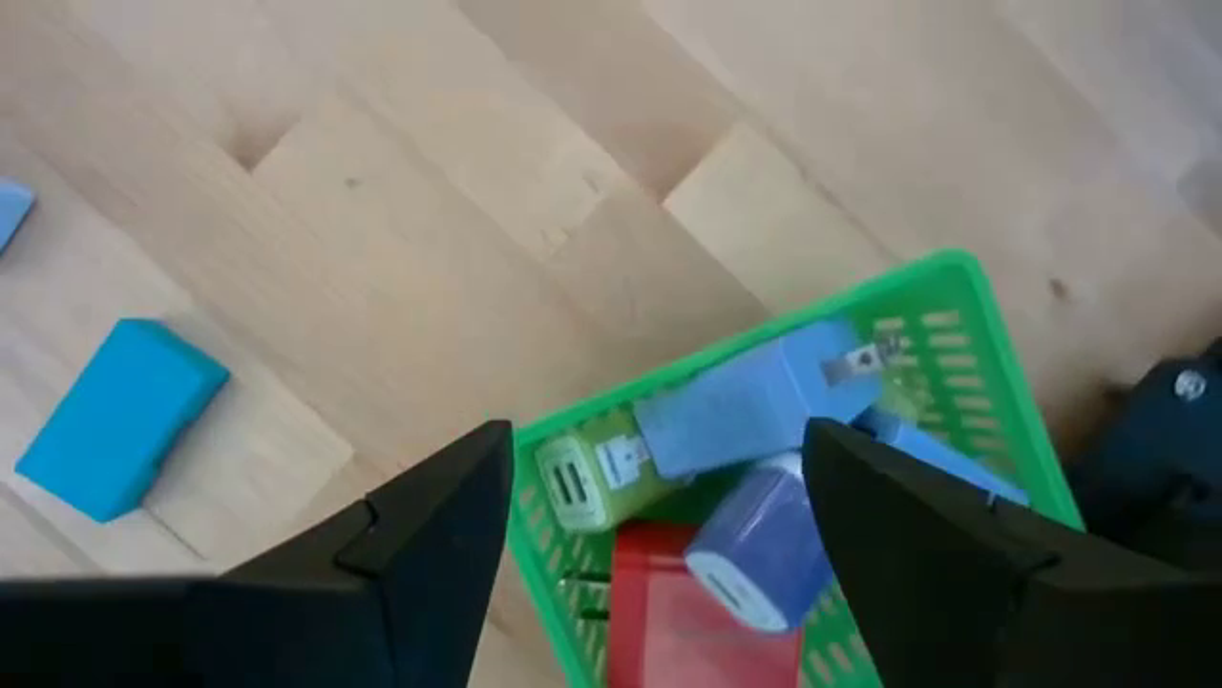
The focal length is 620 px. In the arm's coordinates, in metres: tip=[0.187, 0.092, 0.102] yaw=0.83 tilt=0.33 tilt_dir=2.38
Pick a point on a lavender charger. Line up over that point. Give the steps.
Lavender charger: at (753, 413)
Going straight down, the gripper lands at: (644, 400)
Error right in the image ≈ 0.028 m
Error up in the image ≈ -0.002 m
Image right, in the arm's axes = (cos(yaw), sin(yaw)) = (cos(0.83), sin(0.83)) = (0.675, 0.738)
Image up, in the arm's axes = (-sin(yaw), cos(yaw)) = (-0.738, 0.675)
Move = error right × image right + error up × image up = 0.028 × (0.675, 0.738) + (-0.002) × (-0.738, 0.675) = (0.020, 0.019) m
Goal = tip + move = (0.187, 0.092) + (0.020, 0.019) = (0.207, 0.111) m
Length of the move = √(0.020² + 0.019²) = 0.028 m
Lined up before moving (within 0.02 m)? 0.028 ≥ 0.02, so no
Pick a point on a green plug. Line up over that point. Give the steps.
Green plug: at (571, 486)
Going straight down, the gripper lands at: (644, 400)
Error right in the image ≈ -0.021 m
Error up in the image ≈ -0.026 m
Image right, in the arm's axes = (cos(yaw), sin(yaw)) = (cos(0.83), sin(0.83)) = (0.675, 0.738)
Image up, in the arm's axes = (-sin(yaw), cos(yaw)) = (-0.738, 0.675)
Move = error right × image right + error up × image up = -0.021 × (0.675, 0.738) + (-0.026) × (-0.738, 0.675) = (0.005, -0.033) m
Goal = tip + move = (0.187, 0.092) + (0.005, -0.033) = (0.192, 0.059) m
Length of the move = √(0.005² + (-0.033)²) = 0.033 m
Lined up before moving (within 0.02 m)? 0.033 ≥ 0.02, so no
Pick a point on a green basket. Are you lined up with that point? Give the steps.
Green basket: at (955, 314)
Going straight down, the gripper lands at: (644, 400)
Error right in the image ≈ 0.093 m
Error up in the image ≈ 0.024 m
Image right, in the arm's axes = (cos(yaw), sin(yaw)) = (cos(0.83), sin(0.83)) = (0.675, 0.738)
Image up, in the arm's axes = (-sin(yaw), cos(yaw)) = (-0.738, 0.675)
Move = error right × image right + error up × image up = 0.093 × (0.675, 0.738) + 0.024 × (-0.738, 0.675) = (0.045, 0.085) m
Goal = tip + move = (0.187, 0.092) + (0.045, 0.085) = (0.232, 0.177) m
Length of the move = √(0.045² + 0.085²) = 0.096 m
Lined up (within 0.02 m)? 0.096 ≥ 0.02, so no
